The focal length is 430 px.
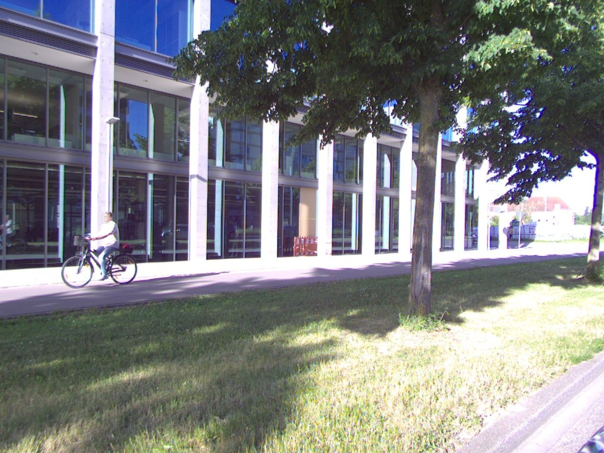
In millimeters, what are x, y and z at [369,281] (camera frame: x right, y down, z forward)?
(1778, 1411, 11885)

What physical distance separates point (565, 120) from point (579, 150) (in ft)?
8.28

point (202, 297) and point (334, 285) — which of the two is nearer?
point (202, 297)

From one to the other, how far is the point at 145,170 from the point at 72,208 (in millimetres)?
3101

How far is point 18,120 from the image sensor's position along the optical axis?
77.0 ft

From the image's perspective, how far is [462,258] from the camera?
2307 centimetres

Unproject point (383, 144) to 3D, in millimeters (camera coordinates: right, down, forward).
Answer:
(5237, -5142, 28839)

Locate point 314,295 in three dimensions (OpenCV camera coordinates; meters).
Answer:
(0.23, 1.39, 9.19)

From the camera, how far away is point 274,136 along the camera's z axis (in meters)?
18.8

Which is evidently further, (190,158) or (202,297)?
(190,158)

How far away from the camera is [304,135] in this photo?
818 cm

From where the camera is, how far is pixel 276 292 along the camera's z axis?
974 centimetres

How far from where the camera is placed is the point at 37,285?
922cm

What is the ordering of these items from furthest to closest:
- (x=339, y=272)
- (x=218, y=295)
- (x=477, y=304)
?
(x=339, y=272), (x=218, y=295), (x=477, y=304)

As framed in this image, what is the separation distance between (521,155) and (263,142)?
9.75 meters

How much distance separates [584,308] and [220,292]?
6.86m

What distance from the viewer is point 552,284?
1207cm

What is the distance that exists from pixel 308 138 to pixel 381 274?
700 centimetres

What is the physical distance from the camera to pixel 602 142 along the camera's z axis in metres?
13.5

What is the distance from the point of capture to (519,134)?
46.9 feet

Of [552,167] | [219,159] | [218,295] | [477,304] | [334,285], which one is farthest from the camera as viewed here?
[219,159]

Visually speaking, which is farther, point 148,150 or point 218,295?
point 148,150

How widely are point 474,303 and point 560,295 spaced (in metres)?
2.30
